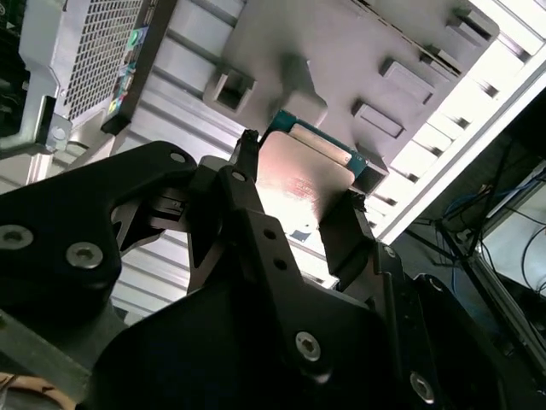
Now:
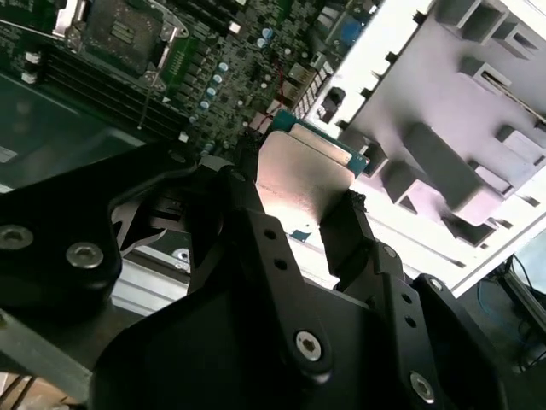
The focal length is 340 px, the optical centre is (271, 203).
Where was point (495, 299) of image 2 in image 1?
[467, 287]
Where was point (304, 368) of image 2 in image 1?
on the gripper
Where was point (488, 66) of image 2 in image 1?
out of view
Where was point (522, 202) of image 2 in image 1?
[423, 151]
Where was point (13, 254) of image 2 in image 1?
on the gripper
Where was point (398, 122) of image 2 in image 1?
[270, 55]
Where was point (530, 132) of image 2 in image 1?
[414, 67]
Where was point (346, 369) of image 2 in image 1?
on the gripper
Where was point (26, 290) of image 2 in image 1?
on the gripper
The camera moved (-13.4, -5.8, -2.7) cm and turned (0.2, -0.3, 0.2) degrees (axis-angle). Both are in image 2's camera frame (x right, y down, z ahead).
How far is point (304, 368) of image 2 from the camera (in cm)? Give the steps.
In image 1: it moves with the camera, so can't triangulate
Estimated depth ≈ 5.8 cm
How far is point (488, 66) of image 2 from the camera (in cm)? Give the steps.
In image 1: out of view, so can't triangulate
Estimated depth ≈ 30.2 cm
